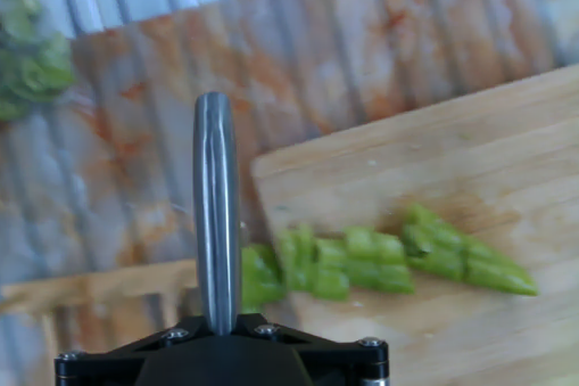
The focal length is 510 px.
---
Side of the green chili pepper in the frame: right.
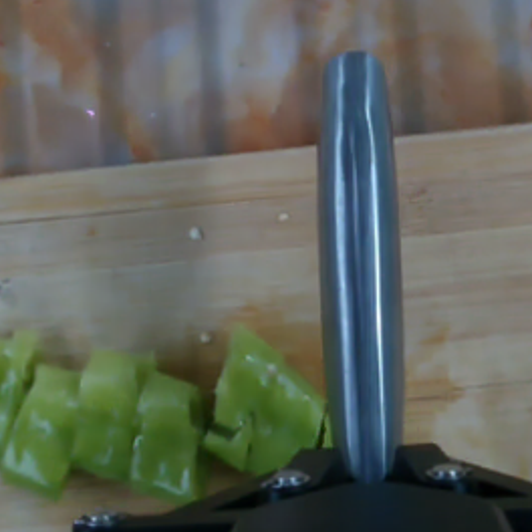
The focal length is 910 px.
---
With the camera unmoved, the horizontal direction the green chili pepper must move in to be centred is right.
